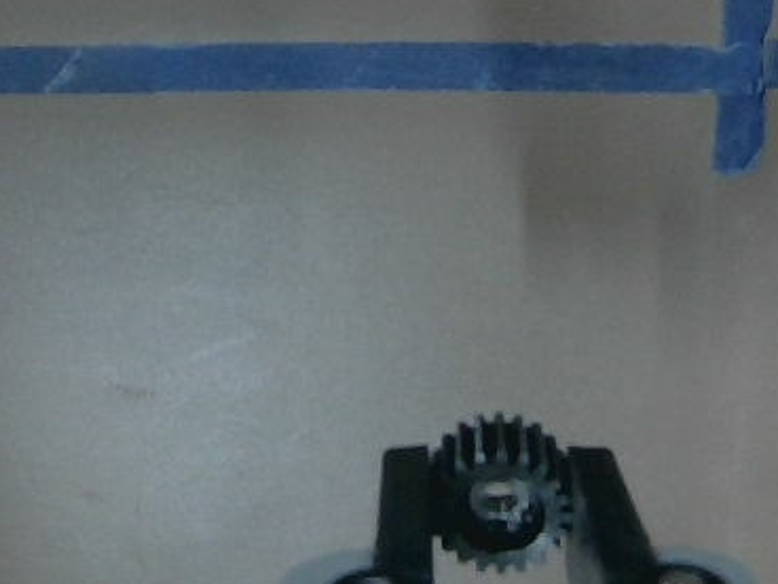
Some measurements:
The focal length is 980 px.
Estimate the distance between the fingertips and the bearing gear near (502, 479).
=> ~0.3 in
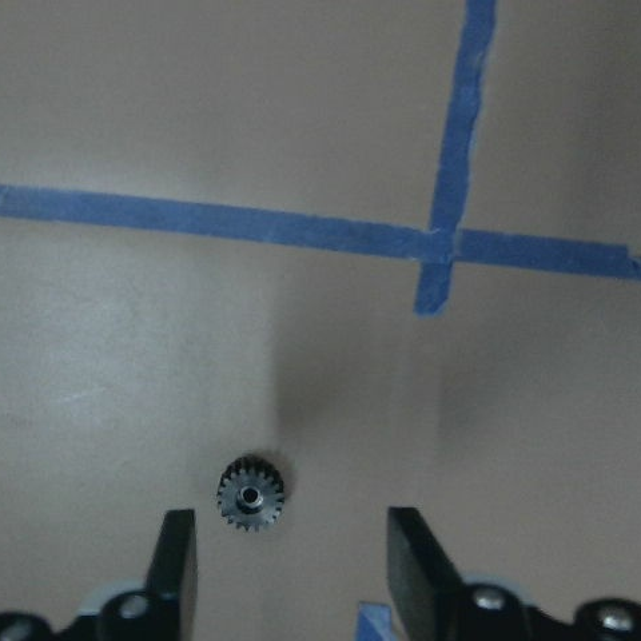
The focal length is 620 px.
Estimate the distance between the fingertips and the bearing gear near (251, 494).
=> ~1.7 in
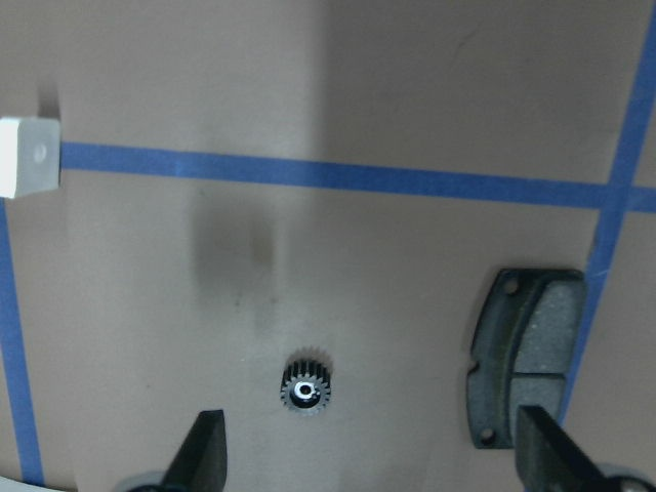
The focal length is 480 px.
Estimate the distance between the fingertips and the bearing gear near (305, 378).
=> ~1.8 in
